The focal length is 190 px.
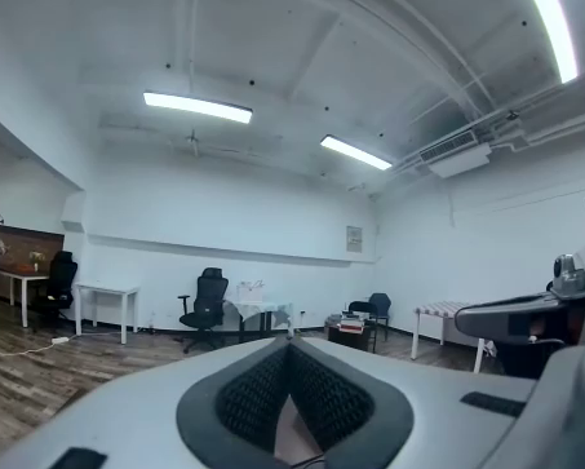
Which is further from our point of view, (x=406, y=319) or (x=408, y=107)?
(x=406, y=319)

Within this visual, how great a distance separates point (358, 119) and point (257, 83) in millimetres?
1630

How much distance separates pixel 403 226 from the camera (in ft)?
13.269

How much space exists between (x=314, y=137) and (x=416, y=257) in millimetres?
3113

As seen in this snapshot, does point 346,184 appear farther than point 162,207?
Yes

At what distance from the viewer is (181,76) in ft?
6.406

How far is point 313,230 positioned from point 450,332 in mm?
3270

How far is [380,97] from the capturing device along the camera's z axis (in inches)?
92.01

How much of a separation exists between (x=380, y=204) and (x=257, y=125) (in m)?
3.461

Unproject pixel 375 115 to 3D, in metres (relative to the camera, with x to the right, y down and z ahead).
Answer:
(1.300, -1.867, 2.681)

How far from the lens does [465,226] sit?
2.836 m

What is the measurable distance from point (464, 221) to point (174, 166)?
17.359ft

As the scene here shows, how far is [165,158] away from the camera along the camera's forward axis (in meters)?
3.045

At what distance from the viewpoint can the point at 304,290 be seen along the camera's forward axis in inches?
151.45

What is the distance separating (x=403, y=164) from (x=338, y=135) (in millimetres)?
1416

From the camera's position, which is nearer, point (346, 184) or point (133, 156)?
point (133, 156)

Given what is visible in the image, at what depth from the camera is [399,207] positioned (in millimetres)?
4190

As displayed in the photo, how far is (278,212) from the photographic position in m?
3.790

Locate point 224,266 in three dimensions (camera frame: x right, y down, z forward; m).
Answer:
(-1.207, 0.570, 3.296)

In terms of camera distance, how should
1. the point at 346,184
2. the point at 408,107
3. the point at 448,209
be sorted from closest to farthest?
1. the point at 408,107
2. the point at 448,209
3. the point at 346,184

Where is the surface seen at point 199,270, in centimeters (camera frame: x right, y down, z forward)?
(-159.5, 62.0, 311.7)

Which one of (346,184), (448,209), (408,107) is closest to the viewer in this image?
(408,107)

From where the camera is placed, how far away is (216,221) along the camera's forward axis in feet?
10.828
